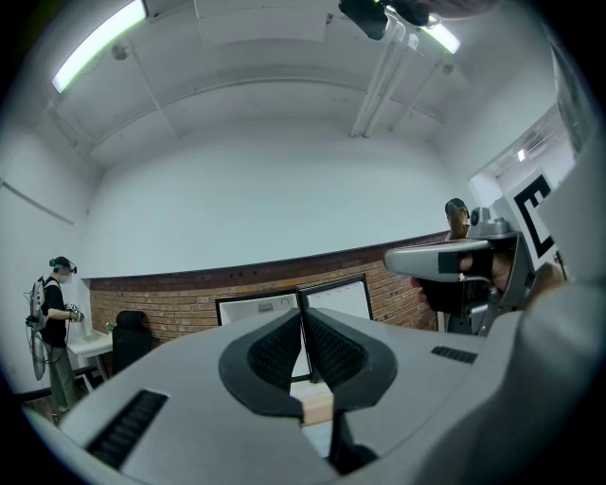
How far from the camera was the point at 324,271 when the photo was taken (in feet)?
3.588

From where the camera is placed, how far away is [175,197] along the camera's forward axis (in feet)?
3.253

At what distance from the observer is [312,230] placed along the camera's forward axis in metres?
1.039

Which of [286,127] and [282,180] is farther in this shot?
[286,127]

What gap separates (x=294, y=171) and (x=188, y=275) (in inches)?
49.10

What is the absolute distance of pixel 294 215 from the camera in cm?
105.6

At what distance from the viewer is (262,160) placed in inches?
46.16

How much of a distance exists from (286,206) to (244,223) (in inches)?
13.12

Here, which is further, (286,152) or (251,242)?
(286,152)

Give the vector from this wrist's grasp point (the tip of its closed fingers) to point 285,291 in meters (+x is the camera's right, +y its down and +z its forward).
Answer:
(-0.083, 0.183, 0.518)

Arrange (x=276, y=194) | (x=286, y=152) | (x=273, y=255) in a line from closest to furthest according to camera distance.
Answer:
(x=273, y=255), (x=276, y=194), (x=286, y=152)

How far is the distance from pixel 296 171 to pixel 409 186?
1259 mm

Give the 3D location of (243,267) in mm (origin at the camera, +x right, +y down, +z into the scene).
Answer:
(-445, 215, 1039)

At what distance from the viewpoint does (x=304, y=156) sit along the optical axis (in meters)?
1.235

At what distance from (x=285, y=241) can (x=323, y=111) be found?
1701 millimetres

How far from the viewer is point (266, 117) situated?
137.3 centimetres

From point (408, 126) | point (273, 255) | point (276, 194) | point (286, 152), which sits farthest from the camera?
point (408, 126)

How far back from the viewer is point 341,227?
1072mm

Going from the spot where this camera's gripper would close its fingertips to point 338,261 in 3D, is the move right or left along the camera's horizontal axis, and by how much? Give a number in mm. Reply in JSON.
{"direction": "right", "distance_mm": 288}

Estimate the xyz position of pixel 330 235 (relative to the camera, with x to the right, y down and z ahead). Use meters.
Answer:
(0.216, -0.031, 1.046)

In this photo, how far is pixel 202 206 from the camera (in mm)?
995

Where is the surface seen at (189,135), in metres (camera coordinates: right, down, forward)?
(-1.328, -1.231, 1.204)

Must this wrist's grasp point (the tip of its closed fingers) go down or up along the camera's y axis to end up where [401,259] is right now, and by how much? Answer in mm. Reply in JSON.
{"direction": "up", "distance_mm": 33}

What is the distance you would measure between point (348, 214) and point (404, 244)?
27.47 inches

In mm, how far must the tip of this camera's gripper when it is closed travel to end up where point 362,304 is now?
720

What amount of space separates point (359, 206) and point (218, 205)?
1.152 meters
